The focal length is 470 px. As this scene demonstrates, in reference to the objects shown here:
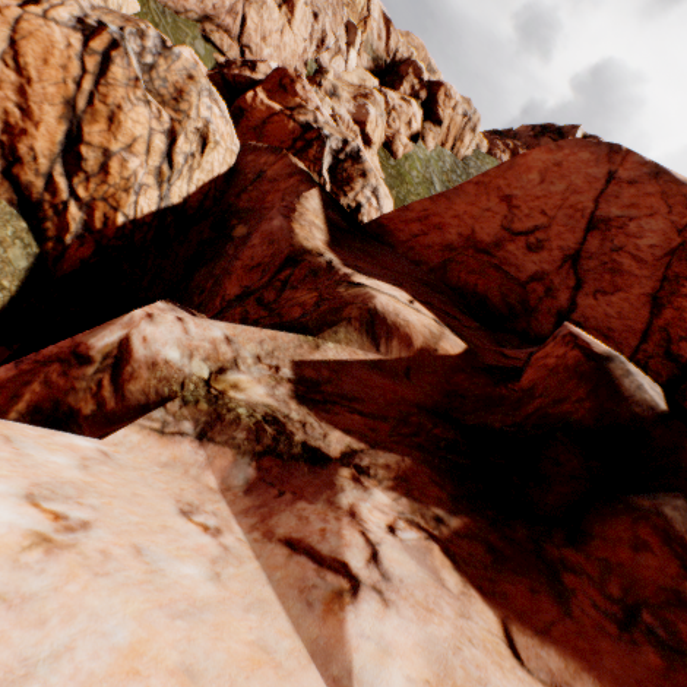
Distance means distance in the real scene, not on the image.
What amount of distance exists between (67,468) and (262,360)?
5.02 meters

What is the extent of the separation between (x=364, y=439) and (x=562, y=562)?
360cm

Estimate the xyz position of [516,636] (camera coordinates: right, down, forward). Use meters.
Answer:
(2.13, 3.60, 6.29)

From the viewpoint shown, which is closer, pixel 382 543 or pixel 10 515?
pixel 10 515

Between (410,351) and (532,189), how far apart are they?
14.0 m

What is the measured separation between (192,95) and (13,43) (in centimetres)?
607

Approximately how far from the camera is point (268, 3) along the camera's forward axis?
29.4 metres

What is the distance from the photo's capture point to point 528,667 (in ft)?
19.5

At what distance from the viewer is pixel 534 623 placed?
6487 millimetres

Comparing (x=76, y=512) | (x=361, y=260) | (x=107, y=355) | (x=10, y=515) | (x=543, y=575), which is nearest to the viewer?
(x=10, y=515)

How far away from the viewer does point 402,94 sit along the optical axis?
161 ft

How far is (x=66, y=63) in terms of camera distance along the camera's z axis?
14573mm

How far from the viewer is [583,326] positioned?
734 inches

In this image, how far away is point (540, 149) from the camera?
74.1 ft

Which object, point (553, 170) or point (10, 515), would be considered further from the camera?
point (553, 170)

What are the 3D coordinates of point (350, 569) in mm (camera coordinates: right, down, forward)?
(60, 2682, 5888)

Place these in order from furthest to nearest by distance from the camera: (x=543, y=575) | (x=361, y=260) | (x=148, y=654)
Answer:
(x=361, y=260) > (x=543, y=575) > (x=148, y=654)

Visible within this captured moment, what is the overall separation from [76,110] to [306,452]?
14.6m

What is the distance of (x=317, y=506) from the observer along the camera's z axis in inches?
280

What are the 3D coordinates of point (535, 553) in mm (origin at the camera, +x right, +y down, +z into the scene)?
(2862, 3109, 7511)

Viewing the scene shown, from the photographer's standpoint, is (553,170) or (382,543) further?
(553,170)

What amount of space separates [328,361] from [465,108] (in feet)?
170

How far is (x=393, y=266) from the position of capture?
18.3m
